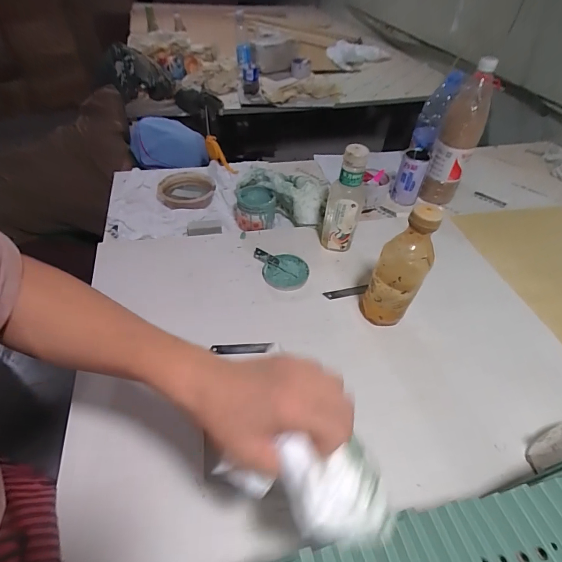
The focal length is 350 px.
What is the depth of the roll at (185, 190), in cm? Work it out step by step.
Opposite edges: (156, 189), (215, 189)
Real size ≈ 13.6 cm
Apparent size = 215 − 156 = 59 px
Depth = focal length × real size / apparent size = 350 × 13.6 / 59 = 80.7 cm
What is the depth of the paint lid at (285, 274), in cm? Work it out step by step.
Opposite edges: (262, 272), (309, 272)
Real size ≈ 8.7 cm
Apparent size = 309 − 262 = 47 px
Depth = focal length × real size / apparent size = 350 × 8.7 / 47 = 64.8 cm
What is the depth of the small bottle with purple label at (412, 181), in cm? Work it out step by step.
Opposite edges: (419, 148), (400, 205)
Real size ≈ 14.4 cm
Apparent size = √((419 − 400)² + (205 − 148)²) = 60 px
Depth = focal length × real size / apparent size = 350 × 14.4 / 60 = 84.0 cm
